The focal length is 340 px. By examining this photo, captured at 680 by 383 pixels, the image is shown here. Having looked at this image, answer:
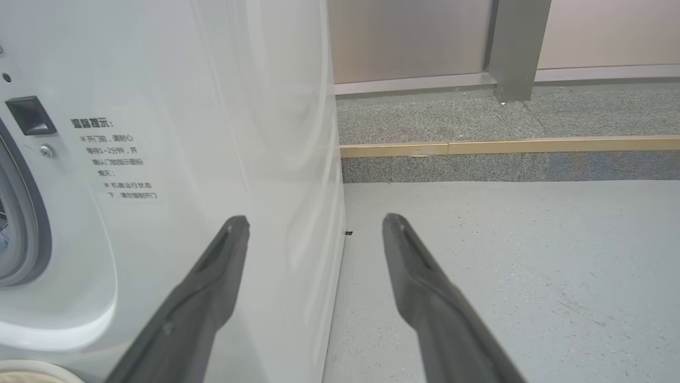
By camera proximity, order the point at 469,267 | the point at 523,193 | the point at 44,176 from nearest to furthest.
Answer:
the point at 44,176
the point at 469,267
the point at 523,193

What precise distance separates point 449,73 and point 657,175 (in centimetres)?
61.6

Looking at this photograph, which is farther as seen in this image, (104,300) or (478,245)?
(478,245)

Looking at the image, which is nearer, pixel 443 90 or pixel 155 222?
pixel 155 222

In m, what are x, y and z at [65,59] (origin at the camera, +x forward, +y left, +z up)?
(0.135, 0.121, 0.058)

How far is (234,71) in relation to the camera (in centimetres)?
20.5

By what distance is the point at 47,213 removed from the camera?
0.743 feet

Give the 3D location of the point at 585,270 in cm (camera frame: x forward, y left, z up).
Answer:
(65.7, -45.9, -14.8)

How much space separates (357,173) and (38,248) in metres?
0.74

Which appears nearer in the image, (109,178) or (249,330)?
(109,178)

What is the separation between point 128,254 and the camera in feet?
0.68

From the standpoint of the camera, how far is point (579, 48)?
101.7cm

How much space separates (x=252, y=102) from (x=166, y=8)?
0.325 feet

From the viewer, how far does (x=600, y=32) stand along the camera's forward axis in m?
0.99

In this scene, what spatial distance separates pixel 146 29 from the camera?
13.1 cm

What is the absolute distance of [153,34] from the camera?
135mm

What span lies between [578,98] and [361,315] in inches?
35.44

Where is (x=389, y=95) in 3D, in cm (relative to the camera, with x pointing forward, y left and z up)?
(109.1, -15.8, 31.2)

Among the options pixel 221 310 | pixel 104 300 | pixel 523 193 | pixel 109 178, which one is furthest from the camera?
pixel 523 193

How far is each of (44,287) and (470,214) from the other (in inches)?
30.51

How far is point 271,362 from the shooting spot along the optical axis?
294 mm

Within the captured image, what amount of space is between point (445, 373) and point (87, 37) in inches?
6.80

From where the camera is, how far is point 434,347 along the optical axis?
0.243 ft
